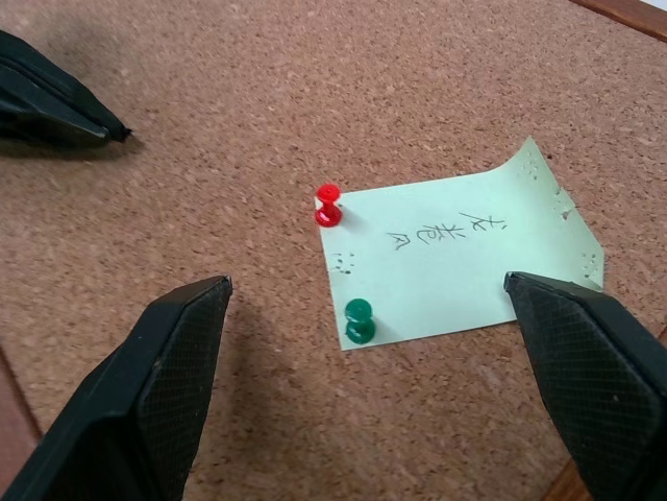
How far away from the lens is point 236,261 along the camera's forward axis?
0.395 ft

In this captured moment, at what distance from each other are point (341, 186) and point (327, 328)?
4.9 centimetres

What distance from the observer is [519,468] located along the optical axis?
0.093m

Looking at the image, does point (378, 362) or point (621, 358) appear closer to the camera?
point (621, 358)

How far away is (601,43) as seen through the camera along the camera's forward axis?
0.569 ft

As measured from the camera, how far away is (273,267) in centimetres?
11.9

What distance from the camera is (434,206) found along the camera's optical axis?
13.0cm

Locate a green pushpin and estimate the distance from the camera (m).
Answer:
(361,321), 0.100 m

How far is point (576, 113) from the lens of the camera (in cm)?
15.2

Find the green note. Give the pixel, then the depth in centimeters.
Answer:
(450, 261), 11.9 centimeters

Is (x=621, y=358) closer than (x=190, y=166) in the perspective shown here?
Yes

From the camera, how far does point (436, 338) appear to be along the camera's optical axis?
0.108m

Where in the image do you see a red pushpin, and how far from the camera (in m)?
(328,204), 0.121 m

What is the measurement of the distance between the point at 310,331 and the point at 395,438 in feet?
0.111

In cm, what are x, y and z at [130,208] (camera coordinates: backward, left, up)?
(-13.1, 6.4, 1.3)

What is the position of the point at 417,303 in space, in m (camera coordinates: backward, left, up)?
(-0.113, -0.025, -0.015)

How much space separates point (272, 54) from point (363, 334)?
0.413 feet

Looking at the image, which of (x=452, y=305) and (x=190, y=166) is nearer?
(x=452, y=305)

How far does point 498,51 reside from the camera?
0.171 metres

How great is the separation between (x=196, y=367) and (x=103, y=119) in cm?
9.9
